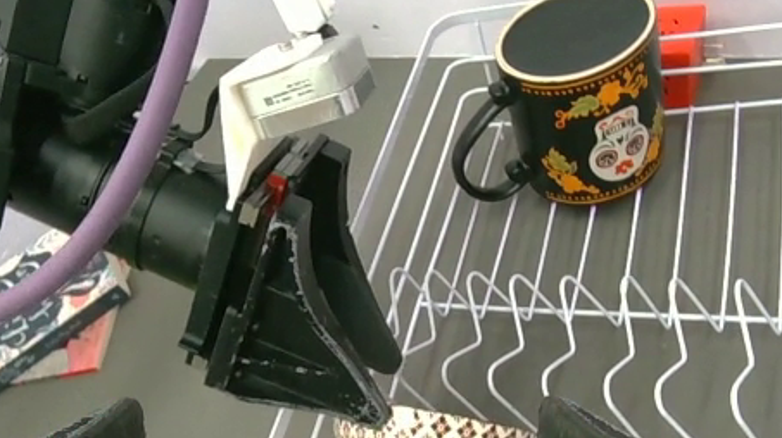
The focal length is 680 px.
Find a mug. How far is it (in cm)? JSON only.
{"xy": [579, 90], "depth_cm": 42.1}
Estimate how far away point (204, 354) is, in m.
0.301
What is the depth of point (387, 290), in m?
0.548
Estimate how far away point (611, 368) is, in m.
0.440
